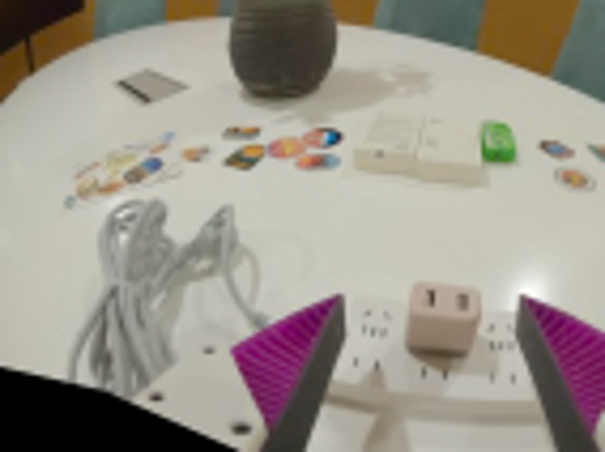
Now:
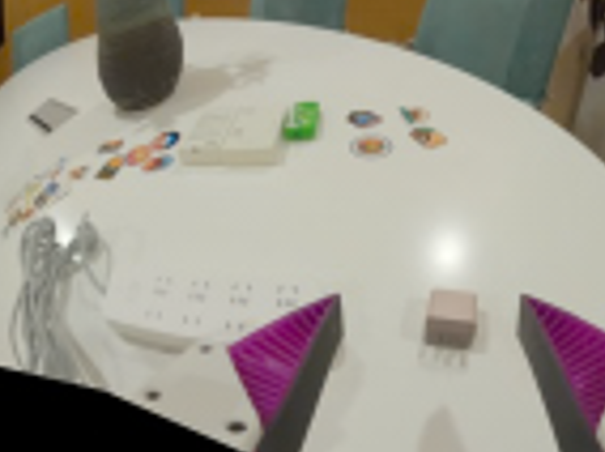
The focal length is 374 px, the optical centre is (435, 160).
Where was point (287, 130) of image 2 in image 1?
[487, 149]
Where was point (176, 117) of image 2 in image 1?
[332, 114]
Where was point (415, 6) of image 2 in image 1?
[528, 45]
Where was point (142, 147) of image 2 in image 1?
[291, 140]
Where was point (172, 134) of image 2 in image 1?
[332, 132]
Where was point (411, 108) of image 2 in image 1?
[597, 146]
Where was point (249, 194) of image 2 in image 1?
[455, 214]
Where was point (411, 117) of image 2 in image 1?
[599, 154]
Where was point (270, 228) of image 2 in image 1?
[493, 256]
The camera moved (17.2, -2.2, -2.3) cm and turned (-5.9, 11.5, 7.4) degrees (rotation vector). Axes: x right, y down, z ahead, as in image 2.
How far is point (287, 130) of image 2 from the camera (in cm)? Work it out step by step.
In image 1: (487, 149)
Lens distortion: too large to triangulate
Depth by eye ~ 50.1 cm
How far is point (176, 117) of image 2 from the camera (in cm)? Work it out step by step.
In image 1: (332, 114)
Lens distortion: too large to triangulate
Depth by eye ~ 53.8 cm
